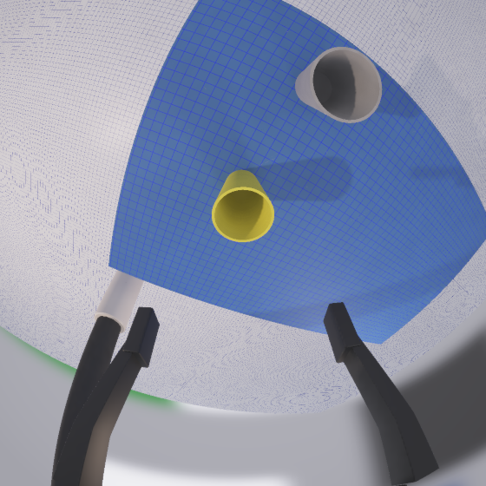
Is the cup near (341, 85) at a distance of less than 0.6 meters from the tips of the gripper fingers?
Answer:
Yes
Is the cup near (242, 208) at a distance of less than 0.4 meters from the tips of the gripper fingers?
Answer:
Yes
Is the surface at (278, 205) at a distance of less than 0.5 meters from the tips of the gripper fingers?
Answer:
Yes
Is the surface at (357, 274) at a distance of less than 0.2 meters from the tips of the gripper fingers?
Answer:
No
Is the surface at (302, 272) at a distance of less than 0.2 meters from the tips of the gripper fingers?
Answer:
No
